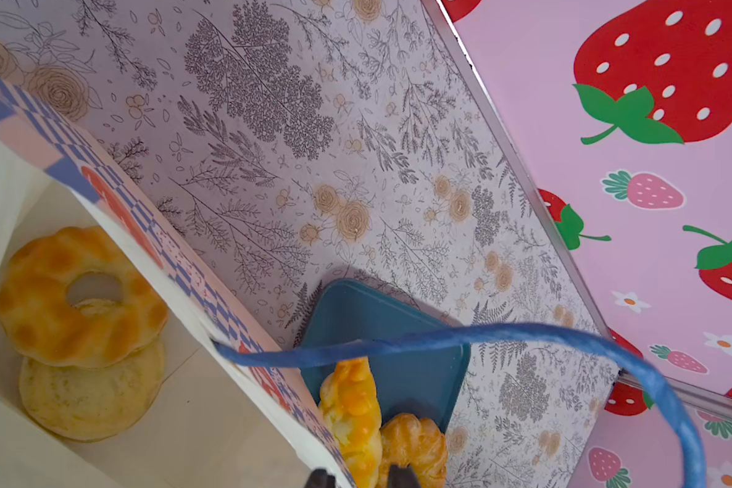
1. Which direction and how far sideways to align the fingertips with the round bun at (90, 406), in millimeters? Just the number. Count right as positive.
-189
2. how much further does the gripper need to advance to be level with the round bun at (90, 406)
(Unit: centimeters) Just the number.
14.4
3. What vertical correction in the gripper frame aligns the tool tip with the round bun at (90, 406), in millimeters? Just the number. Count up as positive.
-129
